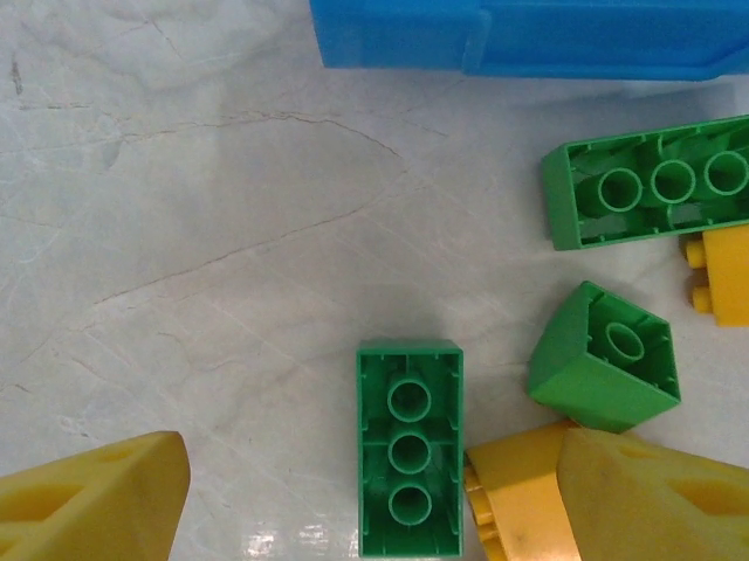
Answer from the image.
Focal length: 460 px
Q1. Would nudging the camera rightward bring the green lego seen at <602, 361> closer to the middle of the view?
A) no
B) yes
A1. B) yes

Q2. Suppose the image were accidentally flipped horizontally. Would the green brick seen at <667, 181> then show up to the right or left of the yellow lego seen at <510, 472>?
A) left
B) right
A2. A) left

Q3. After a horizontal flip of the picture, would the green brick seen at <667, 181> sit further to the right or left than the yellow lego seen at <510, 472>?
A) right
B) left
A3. B) left

